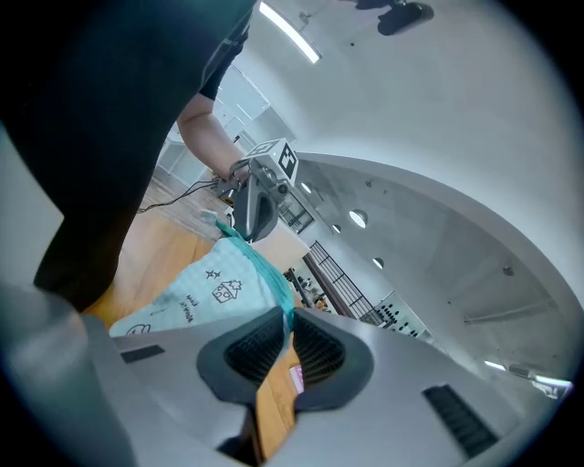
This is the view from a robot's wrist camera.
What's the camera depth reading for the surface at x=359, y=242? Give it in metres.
Roughly 6.30m
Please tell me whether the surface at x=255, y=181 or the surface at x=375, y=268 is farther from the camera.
The surface at x=375, y=268
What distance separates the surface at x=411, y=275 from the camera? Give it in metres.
Roughly 4.20m
